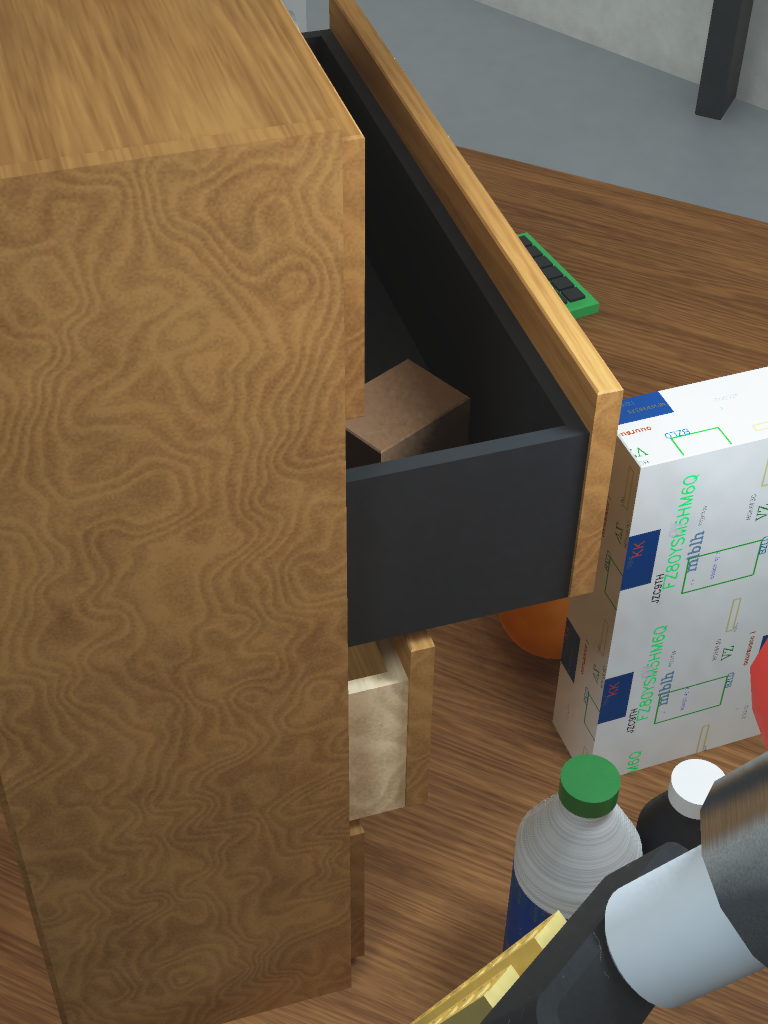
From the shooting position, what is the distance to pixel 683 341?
1.331 metres

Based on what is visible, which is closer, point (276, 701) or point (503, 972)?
point (503, 972)

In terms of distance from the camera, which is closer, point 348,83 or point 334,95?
point 334,95

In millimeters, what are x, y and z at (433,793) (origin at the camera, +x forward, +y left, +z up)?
(969, -32, -183)

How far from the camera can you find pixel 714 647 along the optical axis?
3.017 feet

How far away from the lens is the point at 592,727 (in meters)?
0.941

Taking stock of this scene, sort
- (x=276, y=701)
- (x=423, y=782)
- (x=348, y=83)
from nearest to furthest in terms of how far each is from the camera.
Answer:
(x=276, y=701) → (x=423, y=782) → (x=348, y=83)

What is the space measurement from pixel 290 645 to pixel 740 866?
0.831 ft

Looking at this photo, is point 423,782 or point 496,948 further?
point 496,948

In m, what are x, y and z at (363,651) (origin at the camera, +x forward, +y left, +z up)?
(0.769, 0.011, -0.072)

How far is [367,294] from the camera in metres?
0.889

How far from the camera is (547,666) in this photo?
105.0cm

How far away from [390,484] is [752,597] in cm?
35.5

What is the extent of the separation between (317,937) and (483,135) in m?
2.826

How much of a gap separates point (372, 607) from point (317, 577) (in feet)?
0.173

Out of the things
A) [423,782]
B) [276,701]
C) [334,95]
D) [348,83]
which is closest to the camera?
[334,95]

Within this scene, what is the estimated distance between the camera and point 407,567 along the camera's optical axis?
66.4 cm

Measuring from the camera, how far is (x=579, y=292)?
1.356 m

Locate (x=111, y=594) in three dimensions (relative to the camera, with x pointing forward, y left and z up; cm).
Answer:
(60.0, 11.0, -3.3)

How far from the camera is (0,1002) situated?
859 mm

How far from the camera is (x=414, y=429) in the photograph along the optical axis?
0.738 metres

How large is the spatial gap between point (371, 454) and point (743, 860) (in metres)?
0.329

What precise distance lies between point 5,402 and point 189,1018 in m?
0.450
